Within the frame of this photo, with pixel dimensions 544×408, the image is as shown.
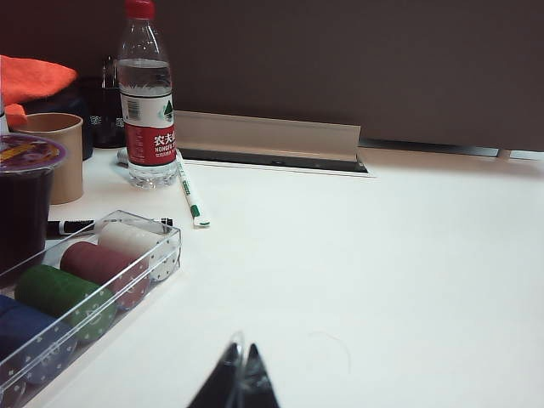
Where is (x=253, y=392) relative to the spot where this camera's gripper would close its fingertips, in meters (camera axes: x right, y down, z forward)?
(0.004, 0.000, -0.016)

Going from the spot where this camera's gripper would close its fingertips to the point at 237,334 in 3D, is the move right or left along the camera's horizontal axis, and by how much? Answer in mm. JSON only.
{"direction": "left", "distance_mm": 24}

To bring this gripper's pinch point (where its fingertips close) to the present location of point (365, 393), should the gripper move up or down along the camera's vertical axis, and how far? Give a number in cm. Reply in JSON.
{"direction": "down", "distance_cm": 9.4}

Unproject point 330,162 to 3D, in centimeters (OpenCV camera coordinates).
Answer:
(8.9, -7.4, 67.5)

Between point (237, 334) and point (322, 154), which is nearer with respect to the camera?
point (237, 334)

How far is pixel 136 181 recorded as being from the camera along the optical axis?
20.53 inches

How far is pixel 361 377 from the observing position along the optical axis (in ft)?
0.926

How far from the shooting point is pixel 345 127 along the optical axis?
70.3 cm

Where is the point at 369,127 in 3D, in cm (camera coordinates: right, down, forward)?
(17.2, -14.7, 73.6)

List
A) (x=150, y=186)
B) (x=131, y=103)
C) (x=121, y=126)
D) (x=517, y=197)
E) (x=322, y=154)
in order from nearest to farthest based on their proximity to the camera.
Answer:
1. (x=131, y=103)
2. (x=150, y=186)
3. (x=517, y=197)
4. (x=121, y=126)
5. (x=322, y=154)

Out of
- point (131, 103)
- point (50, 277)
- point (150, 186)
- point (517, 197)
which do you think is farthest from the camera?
point (517, 197)

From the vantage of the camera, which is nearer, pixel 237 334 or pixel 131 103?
pixel 237 334

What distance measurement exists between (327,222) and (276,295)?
158mm

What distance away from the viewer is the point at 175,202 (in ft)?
1.625

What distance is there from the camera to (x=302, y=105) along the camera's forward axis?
711 mm

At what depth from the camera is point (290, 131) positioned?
0.698 m

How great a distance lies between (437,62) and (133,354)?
65.6 cm

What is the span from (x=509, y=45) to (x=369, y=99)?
248 mm

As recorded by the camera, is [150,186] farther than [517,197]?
No

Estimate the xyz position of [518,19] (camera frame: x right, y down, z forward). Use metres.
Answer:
(0.400, -0.310, 0.643)

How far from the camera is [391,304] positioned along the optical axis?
356 mm

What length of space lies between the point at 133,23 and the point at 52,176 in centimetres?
22.4

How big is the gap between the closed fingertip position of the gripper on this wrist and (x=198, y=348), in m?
0.216

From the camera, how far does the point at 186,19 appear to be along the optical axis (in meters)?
0.636

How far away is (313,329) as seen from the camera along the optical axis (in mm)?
320

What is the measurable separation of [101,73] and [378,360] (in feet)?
2.100

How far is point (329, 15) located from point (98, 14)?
376 millimetres
